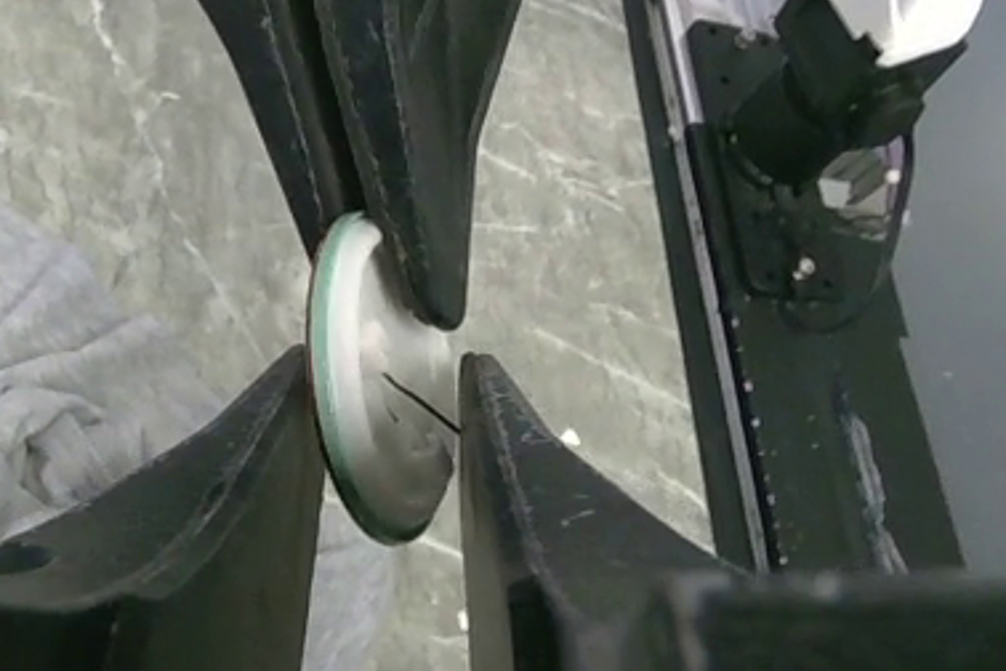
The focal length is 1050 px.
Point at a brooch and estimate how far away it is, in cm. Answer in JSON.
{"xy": [379, 408], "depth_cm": 12.3}
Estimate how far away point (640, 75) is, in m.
0.66
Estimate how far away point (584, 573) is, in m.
0.07
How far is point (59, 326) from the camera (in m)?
0.44
